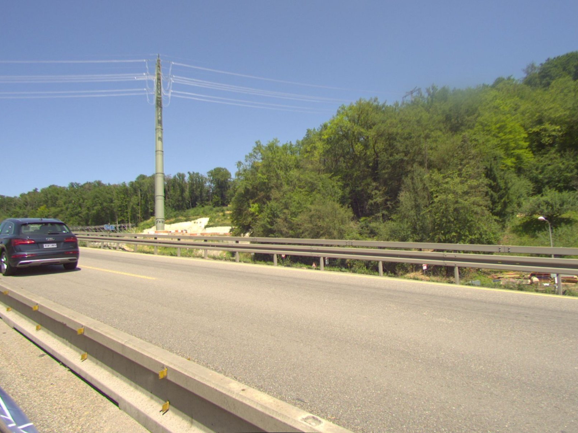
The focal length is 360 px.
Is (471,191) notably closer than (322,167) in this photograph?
Yes

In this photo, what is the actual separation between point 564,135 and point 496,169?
23.8 m

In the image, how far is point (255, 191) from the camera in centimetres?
7949

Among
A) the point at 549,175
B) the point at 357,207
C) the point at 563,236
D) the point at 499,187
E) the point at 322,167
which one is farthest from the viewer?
the point at 357,207

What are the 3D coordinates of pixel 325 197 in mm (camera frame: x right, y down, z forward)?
(5284, -2621, 52274)

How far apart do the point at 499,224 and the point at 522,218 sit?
5382mm

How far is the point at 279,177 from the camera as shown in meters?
68.1

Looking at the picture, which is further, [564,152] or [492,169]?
[564,152]

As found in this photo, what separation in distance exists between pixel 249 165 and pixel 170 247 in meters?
62.8

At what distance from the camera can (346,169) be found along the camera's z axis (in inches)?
3139

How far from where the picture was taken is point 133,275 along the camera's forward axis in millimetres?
10041

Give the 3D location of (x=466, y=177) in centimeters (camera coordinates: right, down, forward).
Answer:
(2180, -465, 4460)

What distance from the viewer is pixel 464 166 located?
44.9m

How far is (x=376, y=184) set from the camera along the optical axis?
182 feet

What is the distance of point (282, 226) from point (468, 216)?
26.9m

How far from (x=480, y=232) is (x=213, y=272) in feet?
123

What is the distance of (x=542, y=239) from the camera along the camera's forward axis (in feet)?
124

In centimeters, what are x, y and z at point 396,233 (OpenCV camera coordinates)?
(1298, 196, 4404)

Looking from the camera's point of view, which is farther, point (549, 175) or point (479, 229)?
point (549, 175)

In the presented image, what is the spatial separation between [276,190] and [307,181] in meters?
6.03

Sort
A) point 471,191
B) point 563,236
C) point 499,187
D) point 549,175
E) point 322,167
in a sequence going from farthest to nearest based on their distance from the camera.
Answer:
point 322,167, point 549,175, point 499,187, point 471,191, point 563,236

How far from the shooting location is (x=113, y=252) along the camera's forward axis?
18.7m

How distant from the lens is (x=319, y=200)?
51.8 metres
